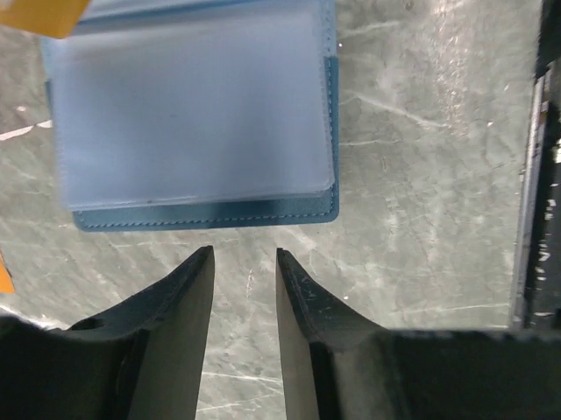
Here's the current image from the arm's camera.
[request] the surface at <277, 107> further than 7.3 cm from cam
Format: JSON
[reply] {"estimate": true}
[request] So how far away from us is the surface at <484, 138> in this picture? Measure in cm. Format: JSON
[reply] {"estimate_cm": 15.1}
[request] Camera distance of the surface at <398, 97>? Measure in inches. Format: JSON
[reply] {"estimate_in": 5.6}
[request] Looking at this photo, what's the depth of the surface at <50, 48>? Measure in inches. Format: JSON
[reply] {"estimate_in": 5.0}
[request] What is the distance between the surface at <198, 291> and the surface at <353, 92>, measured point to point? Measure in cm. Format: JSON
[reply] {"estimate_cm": 9.2}
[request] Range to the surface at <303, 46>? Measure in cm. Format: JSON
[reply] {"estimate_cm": 12.2}
